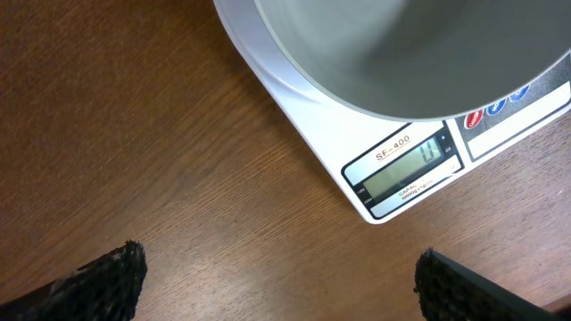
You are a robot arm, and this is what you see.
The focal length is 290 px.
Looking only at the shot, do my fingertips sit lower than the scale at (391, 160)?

yes

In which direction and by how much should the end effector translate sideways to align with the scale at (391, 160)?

right by 6.6 cm

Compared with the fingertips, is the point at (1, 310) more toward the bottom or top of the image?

bottom

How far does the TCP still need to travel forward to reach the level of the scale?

9.1 cm

